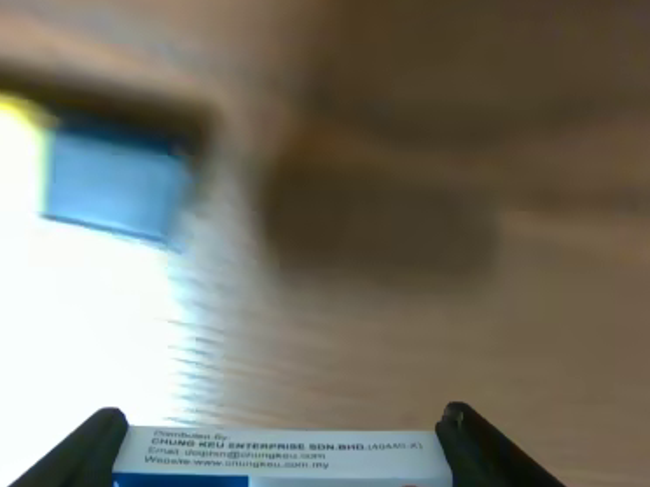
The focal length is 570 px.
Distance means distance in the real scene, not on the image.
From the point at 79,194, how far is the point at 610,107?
11.9 cm

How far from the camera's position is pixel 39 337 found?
138mm

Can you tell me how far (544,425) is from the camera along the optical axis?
6.55 inches

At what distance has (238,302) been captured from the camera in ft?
0.464

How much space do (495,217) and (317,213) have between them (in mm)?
43

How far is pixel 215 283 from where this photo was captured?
5.46 inches

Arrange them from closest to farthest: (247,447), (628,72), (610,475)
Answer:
(247,447) < (628,72) < (610,475)

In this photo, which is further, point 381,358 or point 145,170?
point 381,358

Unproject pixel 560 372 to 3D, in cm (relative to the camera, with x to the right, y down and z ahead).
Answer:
(6.4, 3.5, 16.0)

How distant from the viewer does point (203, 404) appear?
5.94 inches

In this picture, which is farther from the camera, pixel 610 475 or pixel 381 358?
pixel 610 475

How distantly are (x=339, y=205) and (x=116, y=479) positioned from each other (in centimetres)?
8.0

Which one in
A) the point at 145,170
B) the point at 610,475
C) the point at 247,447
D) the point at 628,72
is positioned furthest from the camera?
the point at 610,475

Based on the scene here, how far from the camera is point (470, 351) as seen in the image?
155 mm

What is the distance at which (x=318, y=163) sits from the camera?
0.431 feet

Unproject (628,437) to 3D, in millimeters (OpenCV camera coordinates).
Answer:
(87, 56, 171)

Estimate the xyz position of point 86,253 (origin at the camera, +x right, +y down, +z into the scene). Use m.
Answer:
(-0.058, 0.003, 0.132)

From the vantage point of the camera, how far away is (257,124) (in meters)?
0.126

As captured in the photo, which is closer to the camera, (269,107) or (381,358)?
(269,107)

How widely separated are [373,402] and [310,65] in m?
0.090

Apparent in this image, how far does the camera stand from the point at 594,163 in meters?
0.140

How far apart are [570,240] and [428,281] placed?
0.119 ft

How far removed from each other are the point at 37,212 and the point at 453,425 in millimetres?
89
